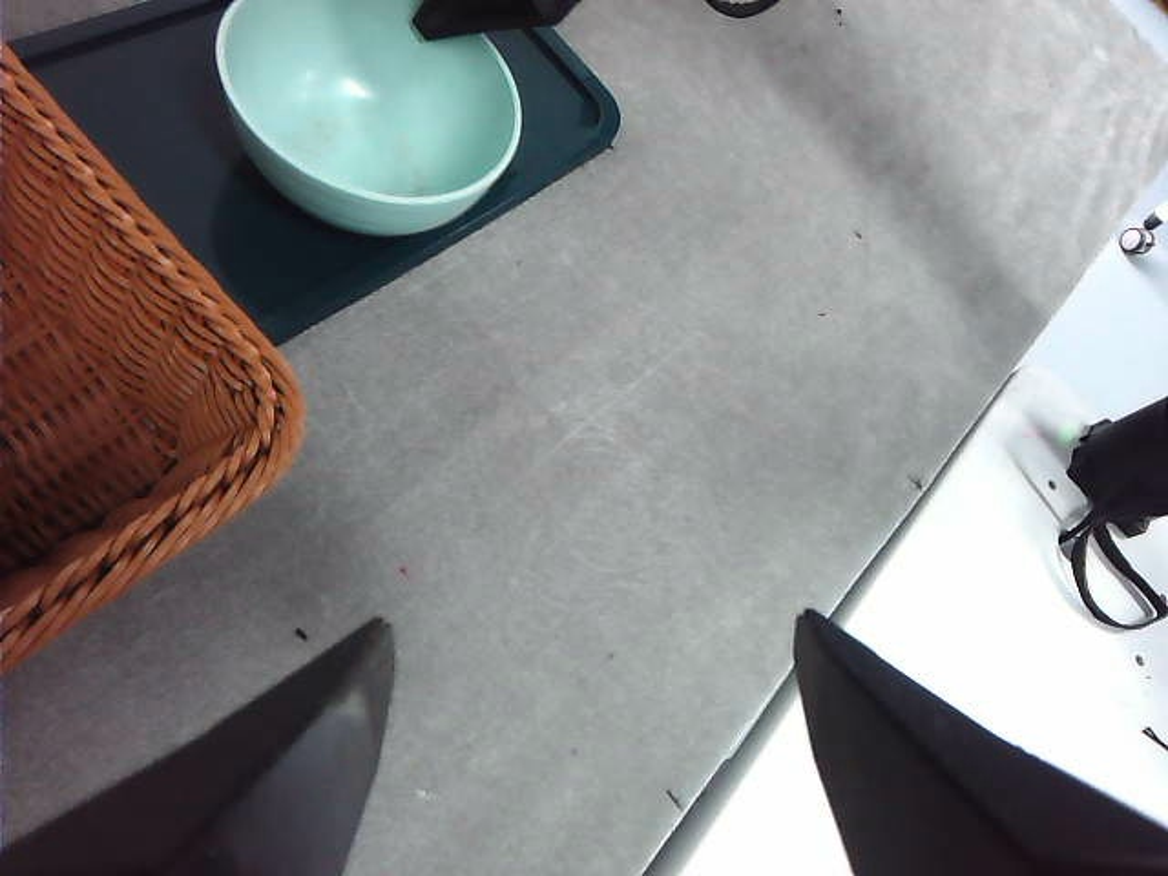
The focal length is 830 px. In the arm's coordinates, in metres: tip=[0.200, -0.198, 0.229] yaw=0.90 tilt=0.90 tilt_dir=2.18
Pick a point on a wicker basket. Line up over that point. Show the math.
Wicker basket: at (152, 411)
Spot straight below the gripper: (407, 784)
Gap right in the image ~ -0.106 m
Gap up in the image ~ 0.118 m
Image right, in the arm's axes = (cos(yaw), sin(yaw)) = (cos(0.90), sin(0.90)) = (0.622, 0.783)
Image up, in the arm's axes = (-sin(yaw), cos(yaw)) = (-0.783, 0.622)
Move = gap right * image right + gap up * image up = -0.106 * (0.622, 0.783) + 0.118 * (-0.783, 0.622) = (-0.158, -0.010) m
New position = tip + move = (0.200, -0.198) + (-0.158, -0.010) = (0.042, -0.208) m
Distance to move = sqrt((-0.158)**2 + (-0.010)**2) = 0.158 m
Already lined up (within 0.02 m)? 0.158 >= 0.02, so no
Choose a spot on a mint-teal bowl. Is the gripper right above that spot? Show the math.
Mint-teal bowl: at (384, 128)
Spot straight below the gripper: (407, 784)
Gap right in the image ~ -0.044 m
Gap up in the image ~ 0.284 m
Image right, in the arm's axes = (cos(yaw), sin(yaw)) = (cos(0.90), sin(0.90)) = (0.622, 0.783)
Image up, in the arm's axes = (-sin(yaw), cos(yaw)) = (-0.783, 0.622)
Move = gap right * image right + gap up * image up = -0.044 * (0.622, 0.783) + 0.284 * (-0.783, 0.622) = (-0.250, 0.142) m
New position = tip + move = (0.200, -0.198) + (-0.250, 0.142) = (-0.050, -0.056) m
Distance to move = sqrt((-0.250)**2 + 0.142**2) = 0.288 m
Lined up (within 0.02 m)? 0.288 >= 0.02, so no
